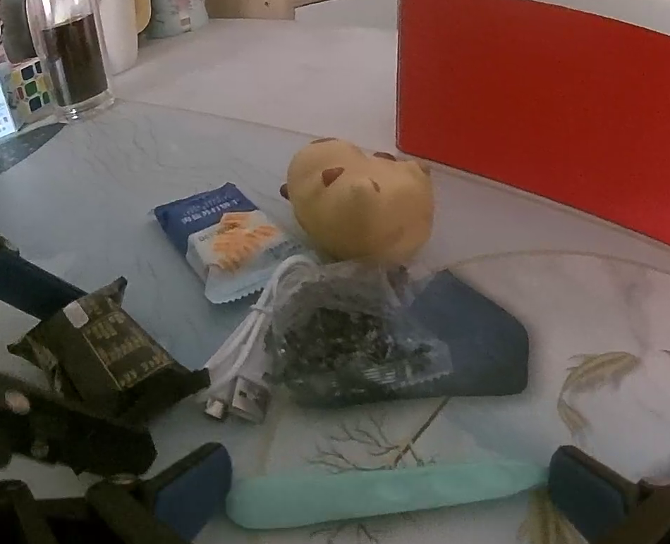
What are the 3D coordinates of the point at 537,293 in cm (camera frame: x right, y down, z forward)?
(8.5, 0.8, 21.1)

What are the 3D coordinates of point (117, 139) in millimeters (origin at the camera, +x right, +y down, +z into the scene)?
(-172, -107, 381)

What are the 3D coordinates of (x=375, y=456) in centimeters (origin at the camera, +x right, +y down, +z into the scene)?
(1.2, 5.7, 15.6)

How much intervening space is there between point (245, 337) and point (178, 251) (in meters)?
0.085

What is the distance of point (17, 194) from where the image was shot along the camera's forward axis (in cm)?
33.0

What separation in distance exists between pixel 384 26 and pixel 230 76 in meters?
0.508

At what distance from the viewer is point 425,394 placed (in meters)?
0.173

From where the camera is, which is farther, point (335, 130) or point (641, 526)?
point (335, 130)

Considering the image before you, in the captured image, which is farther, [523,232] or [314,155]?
[523,232]

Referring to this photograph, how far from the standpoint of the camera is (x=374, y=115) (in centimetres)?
37.1

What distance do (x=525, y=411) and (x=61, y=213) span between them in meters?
0.284

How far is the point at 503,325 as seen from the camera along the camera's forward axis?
198mm

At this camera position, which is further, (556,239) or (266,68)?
(266,68)

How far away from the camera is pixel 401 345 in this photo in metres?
0.164

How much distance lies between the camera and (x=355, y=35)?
1.889 feet

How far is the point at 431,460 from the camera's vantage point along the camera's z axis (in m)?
0.153

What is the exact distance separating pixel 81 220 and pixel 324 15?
0.595 meters

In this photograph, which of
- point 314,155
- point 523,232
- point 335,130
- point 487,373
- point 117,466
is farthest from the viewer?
point 335,130

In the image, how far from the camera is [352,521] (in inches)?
5.31

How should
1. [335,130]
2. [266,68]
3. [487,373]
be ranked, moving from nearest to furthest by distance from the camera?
[487,373] < [335,130] < [266,68]

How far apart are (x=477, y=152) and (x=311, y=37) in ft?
1.247

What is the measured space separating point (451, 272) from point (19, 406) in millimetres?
176

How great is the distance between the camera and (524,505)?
135 mm
